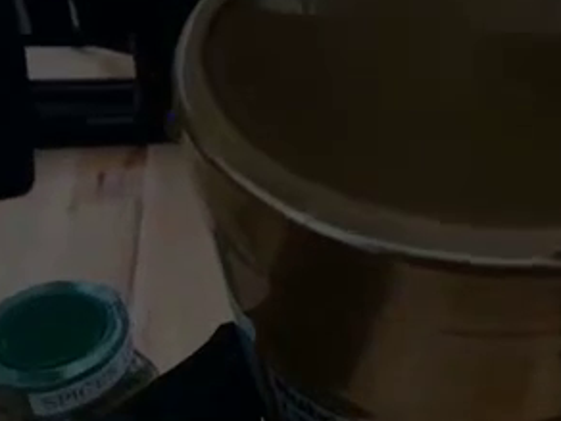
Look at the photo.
- tan-lidded jar visible: yes
